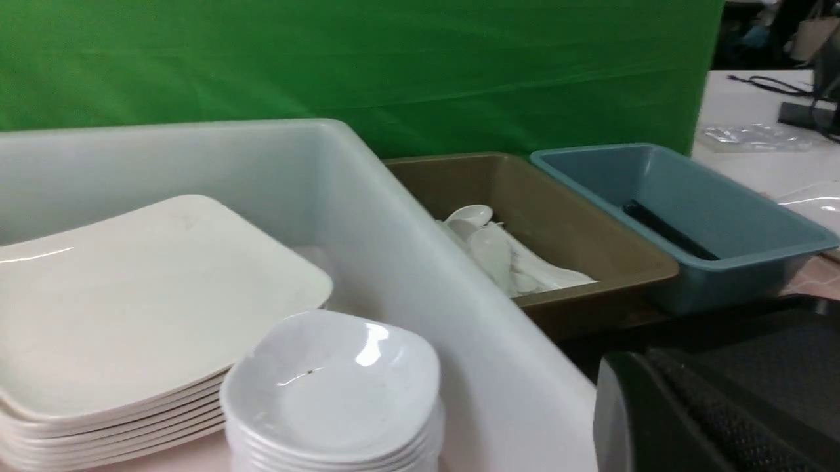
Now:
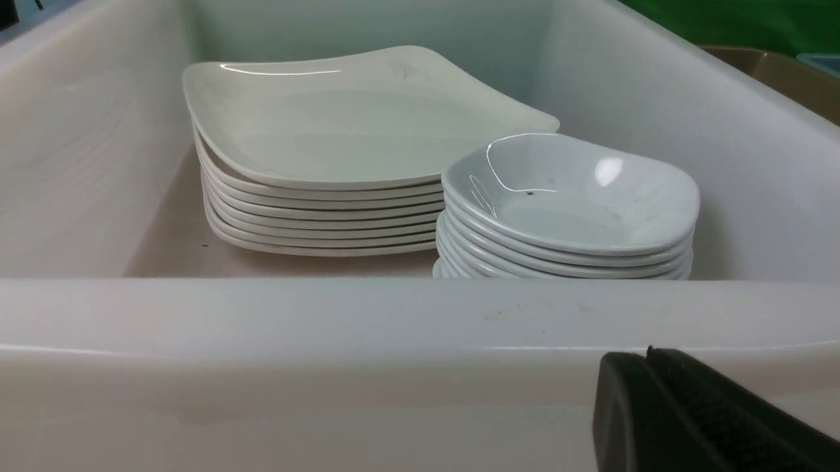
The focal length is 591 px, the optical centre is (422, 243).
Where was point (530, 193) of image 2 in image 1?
[310, 371]
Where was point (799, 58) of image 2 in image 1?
[532, 157]
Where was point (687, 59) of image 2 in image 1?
[423, 234]
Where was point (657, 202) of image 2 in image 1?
[410, 372]
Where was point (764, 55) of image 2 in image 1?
[504, 158]
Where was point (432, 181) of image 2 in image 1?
[221, 372]
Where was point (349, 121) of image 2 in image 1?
[134, 297]
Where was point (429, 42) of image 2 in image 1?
[210, 188]
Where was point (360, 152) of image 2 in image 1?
[148, 337]
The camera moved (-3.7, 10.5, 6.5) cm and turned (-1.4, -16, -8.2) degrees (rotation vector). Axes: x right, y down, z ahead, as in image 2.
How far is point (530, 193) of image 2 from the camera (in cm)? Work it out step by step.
In image 1: (310, 371)
Lens distortion: small
Without the rotation = (310, 371) rotated by (1.4, 16, 8.2) degrees = (460, 349)
Shift in y = 349 − 193 = 156 px
Pixels from centre = 349 − 243 = 106 px
Depth = (focal length × move down − pixels from centre × move ahead) ÷ shift = (591 × 10.5 − 106 × 6.5) ÷ 156 = (6205.5 − 689) ÷ 156 = 5516.5 ÷ 156 = 35.4 cm
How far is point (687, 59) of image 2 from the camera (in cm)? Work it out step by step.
In image 1: (423, 234)
Lens distortion: small
Without the rotation = (423, 234) rotated by (1.4, 16, 8.2) degrees = (594, 231)
Shift in y = 231 − 59 = 172 px
Pixels from centre = 231 − 243 = -12 px
Depth = (focal length × move down − pixels from centre × move ahead) ÷ shift = (591 × 10.5 − (-12) × 6.5) ÷ 172 = (6205.5 − (-78)) ÷ 172 = 6283.5 ÷ 172 = 36.5 cm
